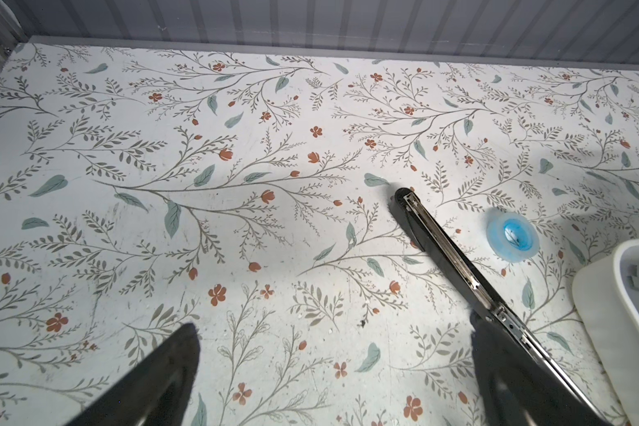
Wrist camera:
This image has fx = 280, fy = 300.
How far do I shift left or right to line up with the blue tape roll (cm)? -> 21.6 right
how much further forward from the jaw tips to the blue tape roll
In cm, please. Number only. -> 20.0
